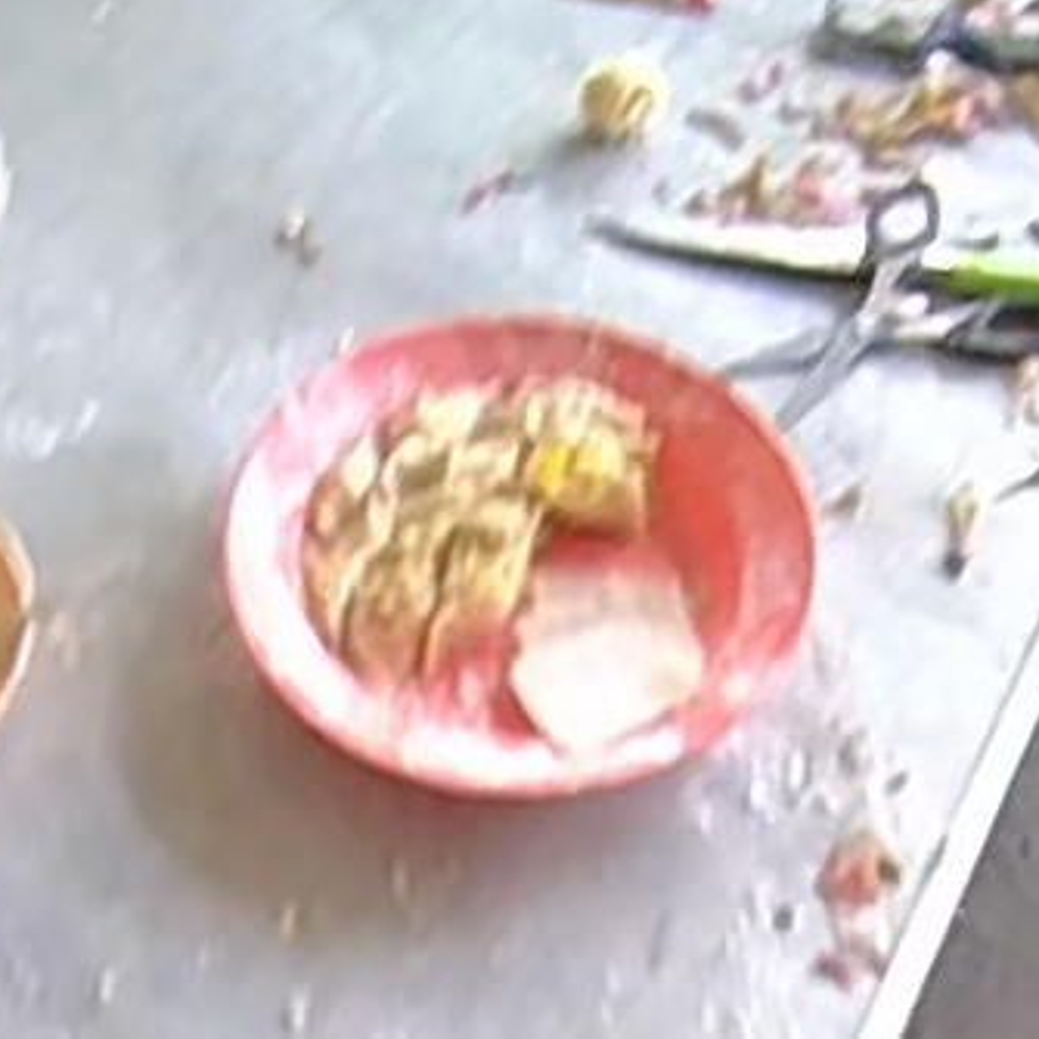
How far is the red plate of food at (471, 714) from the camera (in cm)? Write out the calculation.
Endpoints: (223, 555), (818, 555)
Real size ≈ 22.0 cm
Size in the image = 818 - 223 = 595 px
Focal length ≈ 1980 px
Depth = focal length · real size / size in the image = 1980 · 22.0 / 595 = 73.2 cm
